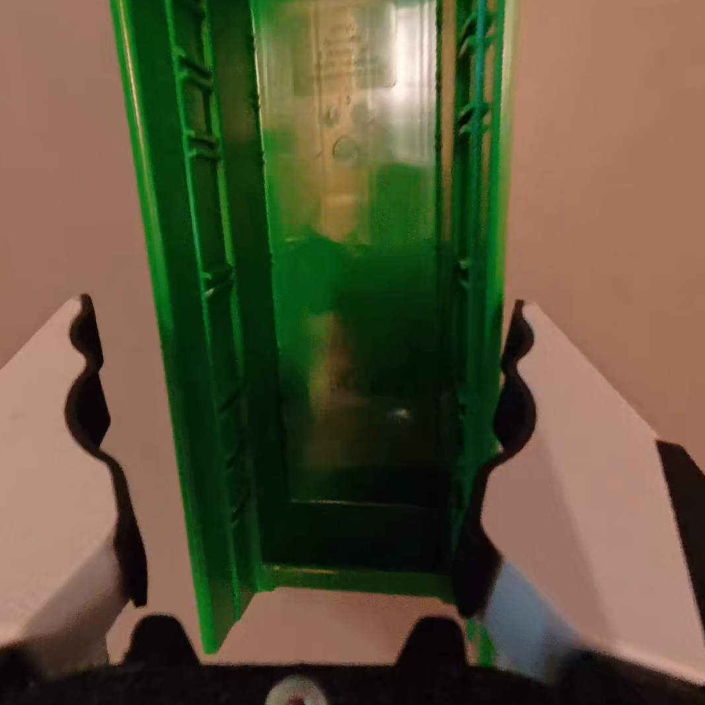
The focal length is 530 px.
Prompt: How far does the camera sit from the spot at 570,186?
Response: Around 23.5 cm

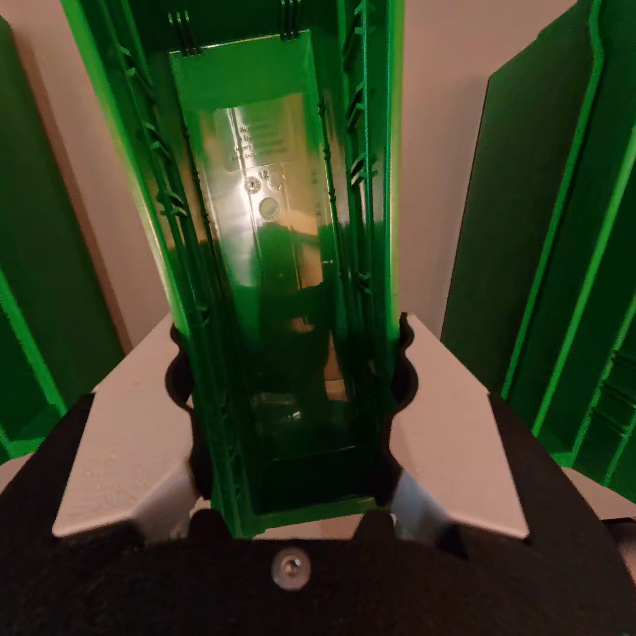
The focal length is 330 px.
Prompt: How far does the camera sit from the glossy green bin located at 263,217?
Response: Around 19.7 cm

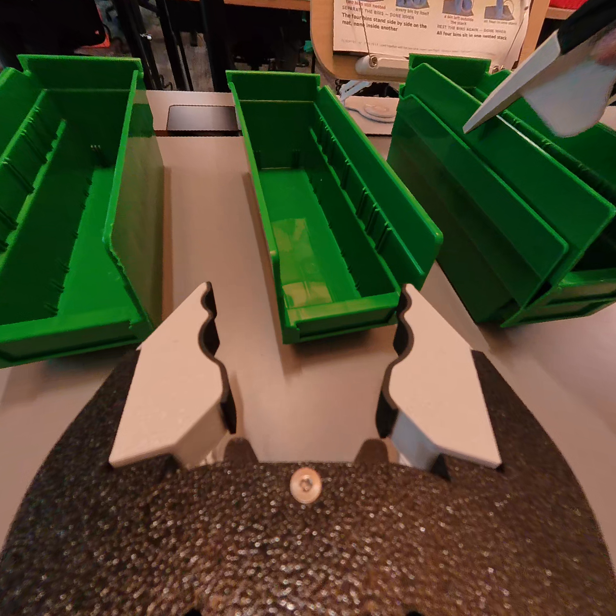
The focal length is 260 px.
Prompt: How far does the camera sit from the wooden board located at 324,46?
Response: Around 32.9 cm

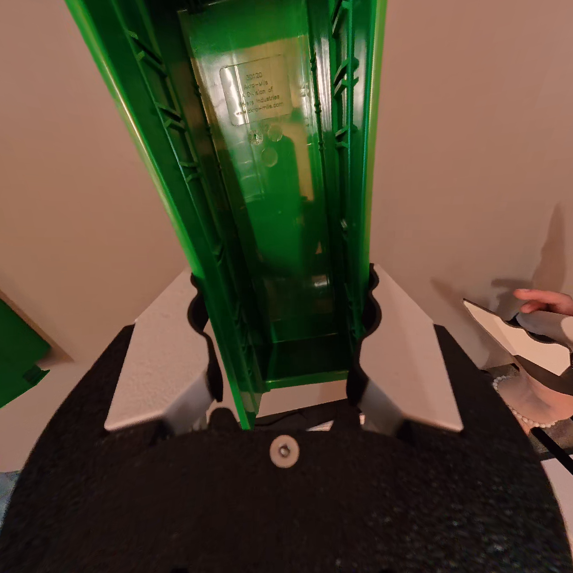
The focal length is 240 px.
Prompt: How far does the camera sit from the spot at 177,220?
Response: Around 11.1 cm

